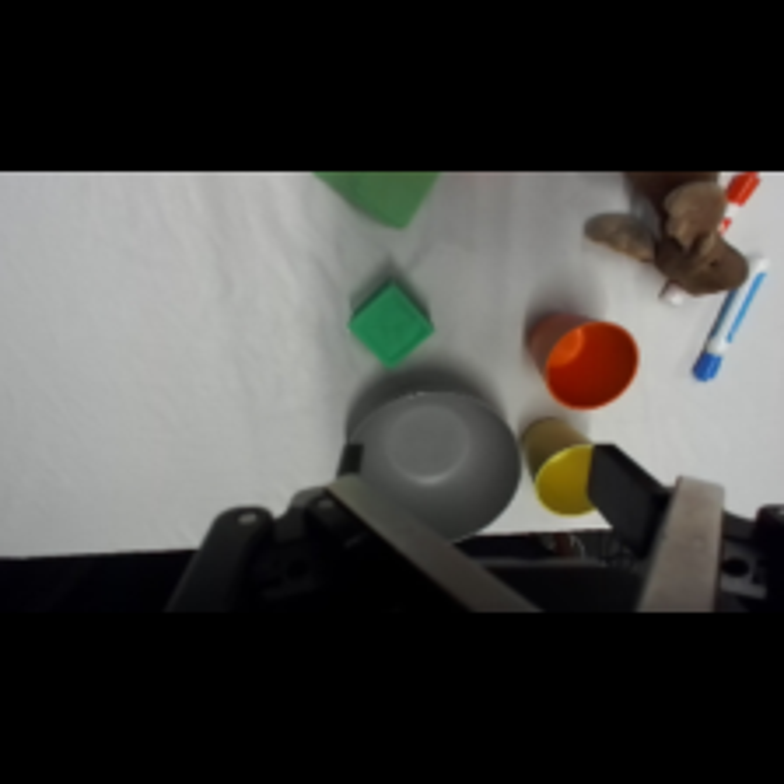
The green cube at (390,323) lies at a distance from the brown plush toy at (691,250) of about 25.3 cm.
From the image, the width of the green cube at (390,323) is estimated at 5.9 cm.
